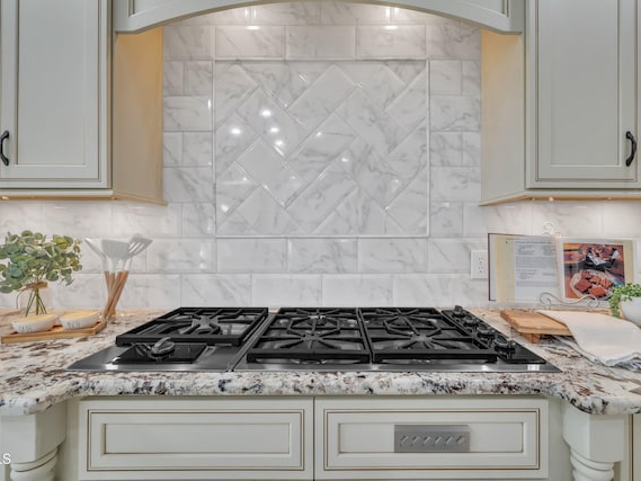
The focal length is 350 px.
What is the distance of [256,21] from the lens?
5.25 feet

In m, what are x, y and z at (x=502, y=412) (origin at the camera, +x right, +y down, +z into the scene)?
(0.47, 0.44, 0.87)

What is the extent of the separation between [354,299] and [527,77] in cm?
110

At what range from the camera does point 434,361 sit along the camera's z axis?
93 cm

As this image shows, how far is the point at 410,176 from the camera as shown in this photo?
1.59 meters

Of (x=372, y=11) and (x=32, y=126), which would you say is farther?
(x=372, y=11)

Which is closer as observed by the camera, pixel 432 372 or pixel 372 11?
pixel 432 372

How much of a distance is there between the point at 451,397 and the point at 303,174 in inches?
43.0

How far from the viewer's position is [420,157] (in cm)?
159

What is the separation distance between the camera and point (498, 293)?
1.55 meters

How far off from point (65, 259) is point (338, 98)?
1.28 m

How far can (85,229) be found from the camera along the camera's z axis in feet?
5.36

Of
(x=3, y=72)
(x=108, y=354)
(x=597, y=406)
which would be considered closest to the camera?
(x=597, y=406)

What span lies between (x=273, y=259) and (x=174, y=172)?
61 cm

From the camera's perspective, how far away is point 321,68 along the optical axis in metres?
1.59

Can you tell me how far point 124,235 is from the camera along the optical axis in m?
1.63

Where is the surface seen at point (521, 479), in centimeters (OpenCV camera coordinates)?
(51, 61, 87)

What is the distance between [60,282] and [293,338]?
1222 millimetres

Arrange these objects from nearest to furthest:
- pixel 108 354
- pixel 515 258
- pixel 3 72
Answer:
pixel 108 354
pixel 3 72
pixel 515 258

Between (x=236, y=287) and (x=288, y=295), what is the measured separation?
0.81 feet

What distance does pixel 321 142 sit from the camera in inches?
62.8

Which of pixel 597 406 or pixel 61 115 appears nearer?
pixel 597 406

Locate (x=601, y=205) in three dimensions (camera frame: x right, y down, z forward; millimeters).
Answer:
(1280, -159, 1531)
